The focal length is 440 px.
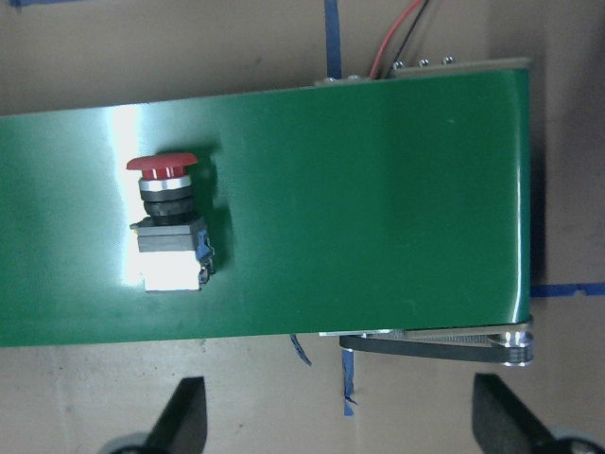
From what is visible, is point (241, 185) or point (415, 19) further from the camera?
point (415, 19)

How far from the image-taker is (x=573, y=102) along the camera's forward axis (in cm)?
31.3

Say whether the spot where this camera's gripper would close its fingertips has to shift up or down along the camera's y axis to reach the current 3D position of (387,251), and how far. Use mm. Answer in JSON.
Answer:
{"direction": "up", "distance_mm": 43}

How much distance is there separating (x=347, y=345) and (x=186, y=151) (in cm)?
17.0

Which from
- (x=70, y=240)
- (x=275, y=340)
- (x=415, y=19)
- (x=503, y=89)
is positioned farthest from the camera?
(x=275, y=340)

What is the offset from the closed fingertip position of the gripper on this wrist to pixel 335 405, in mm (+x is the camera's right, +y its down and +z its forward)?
(14, 91, 207)

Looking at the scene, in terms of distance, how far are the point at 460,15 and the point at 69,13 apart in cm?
28.5

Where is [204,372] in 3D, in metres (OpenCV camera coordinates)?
(-0.084, 0.122, 0.370)

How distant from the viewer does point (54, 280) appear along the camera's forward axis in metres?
0.28

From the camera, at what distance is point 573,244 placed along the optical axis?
331mm

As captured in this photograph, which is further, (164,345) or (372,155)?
(164,345)

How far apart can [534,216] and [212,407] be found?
0.30m

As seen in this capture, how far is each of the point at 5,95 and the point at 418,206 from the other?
1.053 ft

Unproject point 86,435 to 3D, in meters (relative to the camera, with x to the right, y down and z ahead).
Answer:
(-0.193, 0.185, 0.388)

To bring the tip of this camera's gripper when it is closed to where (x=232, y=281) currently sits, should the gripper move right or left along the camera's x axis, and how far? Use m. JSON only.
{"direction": "left", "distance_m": 0.057}

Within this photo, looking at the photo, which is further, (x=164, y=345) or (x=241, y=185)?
(x=164, y=345)

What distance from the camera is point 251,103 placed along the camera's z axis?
25.7cm

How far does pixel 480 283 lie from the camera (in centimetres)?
26.8

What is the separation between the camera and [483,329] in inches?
10.63

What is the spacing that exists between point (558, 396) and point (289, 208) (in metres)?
0.27

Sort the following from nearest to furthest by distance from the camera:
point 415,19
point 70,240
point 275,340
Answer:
point 70,240, point 415,19, point 275,340

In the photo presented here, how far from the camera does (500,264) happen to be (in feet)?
0.87

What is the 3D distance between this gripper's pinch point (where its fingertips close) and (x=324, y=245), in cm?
12.0

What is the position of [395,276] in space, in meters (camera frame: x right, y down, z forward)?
(0.056, 0.030, 0.271)

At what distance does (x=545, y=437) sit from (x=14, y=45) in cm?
40.4

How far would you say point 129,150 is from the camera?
10.49 inches

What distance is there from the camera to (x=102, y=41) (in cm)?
32.6
